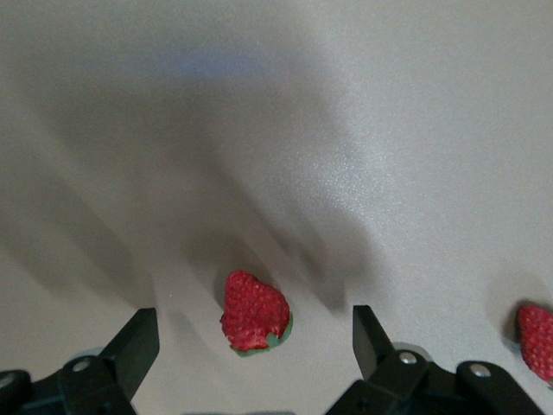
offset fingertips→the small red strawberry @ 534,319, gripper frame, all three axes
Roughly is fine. right: 5 inches, up: 0 inches and back: 0 inches
